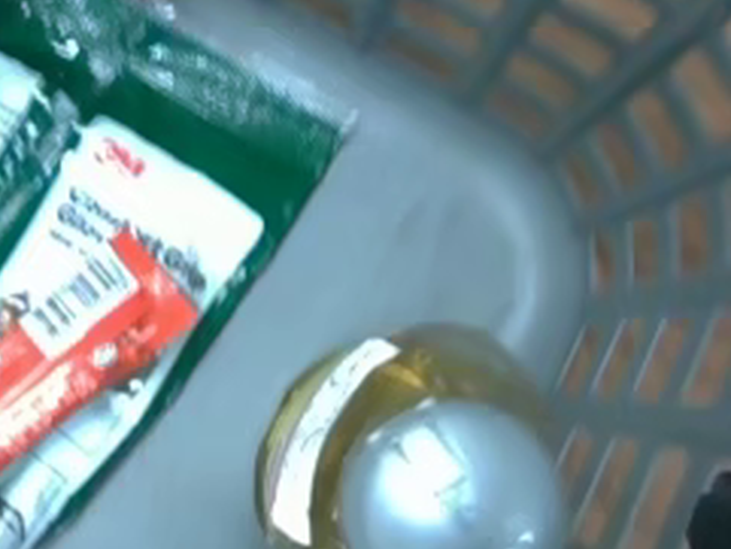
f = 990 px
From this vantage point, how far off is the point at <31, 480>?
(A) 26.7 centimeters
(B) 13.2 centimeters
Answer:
(A) 26.7 centimeters
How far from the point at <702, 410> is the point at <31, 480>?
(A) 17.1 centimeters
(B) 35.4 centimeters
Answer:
(A) 17.1 centimeters
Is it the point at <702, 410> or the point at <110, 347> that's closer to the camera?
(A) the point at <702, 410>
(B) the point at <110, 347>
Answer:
(A) the point at <702, 410>
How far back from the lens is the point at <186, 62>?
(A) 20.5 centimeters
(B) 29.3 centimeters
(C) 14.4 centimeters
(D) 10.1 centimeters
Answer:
(B) 29.3 centimeters
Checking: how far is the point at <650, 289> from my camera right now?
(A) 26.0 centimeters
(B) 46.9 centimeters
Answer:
(A) 26.0 centimeters
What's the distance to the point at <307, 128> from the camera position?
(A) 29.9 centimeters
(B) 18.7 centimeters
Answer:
(A) 29.9 centimeters
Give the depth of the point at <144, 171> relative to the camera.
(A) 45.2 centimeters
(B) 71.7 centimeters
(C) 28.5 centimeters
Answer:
(C) 28.5 centimeters
